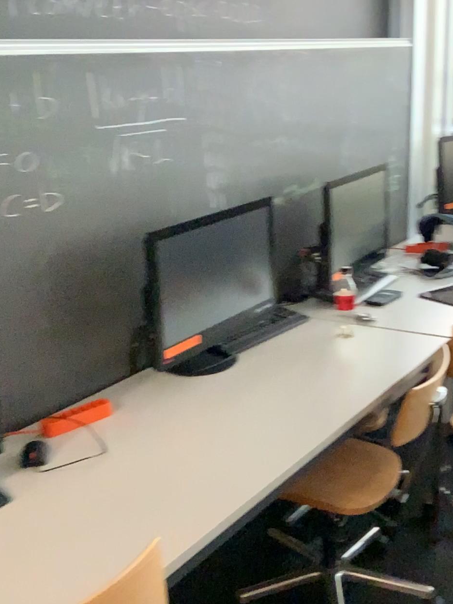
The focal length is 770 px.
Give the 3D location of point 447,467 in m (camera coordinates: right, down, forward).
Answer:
(0.77, 0.58, 2.68)

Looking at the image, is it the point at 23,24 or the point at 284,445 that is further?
the point at 23,24

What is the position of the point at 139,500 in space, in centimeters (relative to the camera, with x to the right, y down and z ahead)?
(-18, 42, 161)

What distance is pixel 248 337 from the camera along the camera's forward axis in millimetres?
2523

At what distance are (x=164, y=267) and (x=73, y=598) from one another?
38.8 inches

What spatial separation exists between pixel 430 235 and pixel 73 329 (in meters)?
1.94

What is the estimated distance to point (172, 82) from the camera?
2323 millimetres

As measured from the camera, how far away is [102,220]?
2153 millimetres

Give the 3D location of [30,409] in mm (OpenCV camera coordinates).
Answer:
(-512, 281, 2006)

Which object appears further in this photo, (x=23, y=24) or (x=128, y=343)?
(x=128, y=343)

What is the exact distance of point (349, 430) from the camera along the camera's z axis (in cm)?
243

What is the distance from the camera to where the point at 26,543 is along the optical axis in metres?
1.47

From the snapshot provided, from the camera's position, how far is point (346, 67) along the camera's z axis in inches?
125

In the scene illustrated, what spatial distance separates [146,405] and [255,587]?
740 mm

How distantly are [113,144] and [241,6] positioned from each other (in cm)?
91

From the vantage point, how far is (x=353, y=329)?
2.61 m

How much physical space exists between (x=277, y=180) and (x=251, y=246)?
21.8 inches

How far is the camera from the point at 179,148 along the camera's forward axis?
2.38m

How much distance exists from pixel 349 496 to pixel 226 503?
69 cm

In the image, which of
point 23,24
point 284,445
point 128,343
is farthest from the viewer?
point 128,343

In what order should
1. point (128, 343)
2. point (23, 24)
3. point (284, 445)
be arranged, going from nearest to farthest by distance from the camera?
point (284, 445), point (23, 24), point (128, 343)

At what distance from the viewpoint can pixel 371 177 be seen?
301 centimetres
